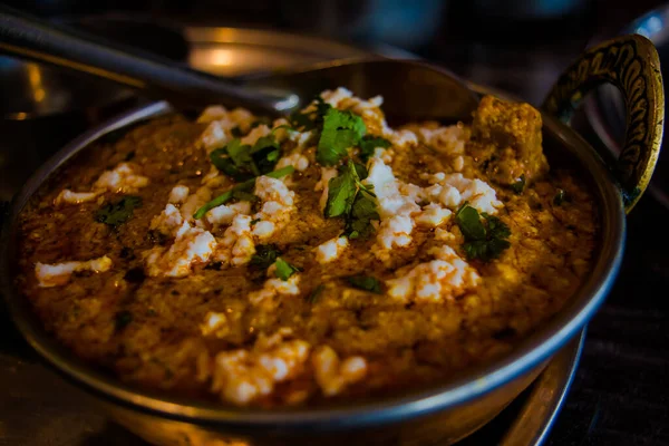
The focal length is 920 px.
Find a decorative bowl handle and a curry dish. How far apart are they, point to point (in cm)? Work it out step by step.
Decorative bowl handle: pixel (639, 104), depth ≈ 23.5 cm
Curry dish: pixel (307, 249), depth ≈ 23.1 cm
Gap across the image ≈ 9.3 cm
Depth gap = 23.5 − 23.1 = 0.4 cm
Straight-line distance = √(gap across the image² + depth gap²) = √(9.3² + 0.4²) = 9.3 cm
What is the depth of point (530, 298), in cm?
21.5
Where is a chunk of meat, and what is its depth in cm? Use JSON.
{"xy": [507, 142], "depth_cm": 25.2}
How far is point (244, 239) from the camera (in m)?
0.230
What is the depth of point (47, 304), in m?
0.221
